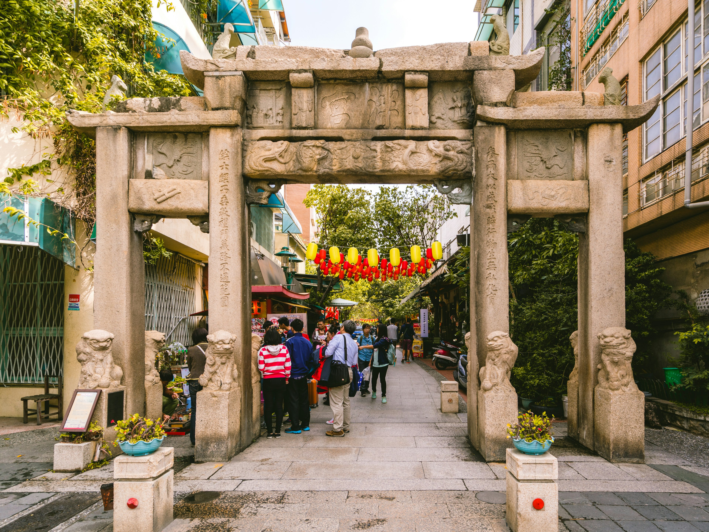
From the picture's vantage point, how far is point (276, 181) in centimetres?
773

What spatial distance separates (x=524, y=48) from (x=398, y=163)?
13515 millimetres

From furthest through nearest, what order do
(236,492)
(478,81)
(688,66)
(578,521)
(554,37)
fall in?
(554,37) → (688,66) → (478,81) → (236,492) → (578,521)

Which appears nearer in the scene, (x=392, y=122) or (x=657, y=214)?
(x=392, y=122)

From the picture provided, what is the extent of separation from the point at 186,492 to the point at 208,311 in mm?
2578

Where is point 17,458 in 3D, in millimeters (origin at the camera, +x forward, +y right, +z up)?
(7066, -5134, -2923)

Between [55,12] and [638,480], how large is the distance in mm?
12431

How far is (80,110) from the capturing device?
8883 mm

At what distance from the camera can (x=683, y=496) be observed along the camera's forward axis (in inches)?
214

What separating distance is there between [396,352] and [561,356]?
21.9 m

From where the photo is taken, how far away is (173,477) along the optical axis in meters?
5.70

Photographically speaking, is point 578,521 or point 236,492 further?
point 236,492

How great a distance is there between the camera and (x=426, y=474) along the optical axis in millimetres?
6152

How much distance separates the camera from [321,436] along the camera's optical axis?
8.12 meters

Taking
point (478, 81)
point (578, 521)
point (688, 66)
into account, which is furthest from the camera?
point (688, 66)

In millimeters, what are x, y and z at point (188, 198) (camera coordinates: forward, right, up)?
(7395, -2645, 1078)

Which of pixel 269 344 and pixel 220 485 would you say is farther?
pixel 269 344

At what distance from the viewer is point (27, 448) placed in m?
7.62

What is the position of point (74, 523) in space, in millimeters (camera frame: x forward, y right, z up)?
(4895, -2947, -2712)

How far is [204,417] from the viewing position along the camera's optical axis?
6.79m

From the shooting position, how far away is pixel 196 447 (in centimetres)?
675

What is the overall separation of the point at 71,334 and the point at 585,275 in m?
9.68

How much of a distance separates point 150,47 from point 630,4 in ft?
38.1
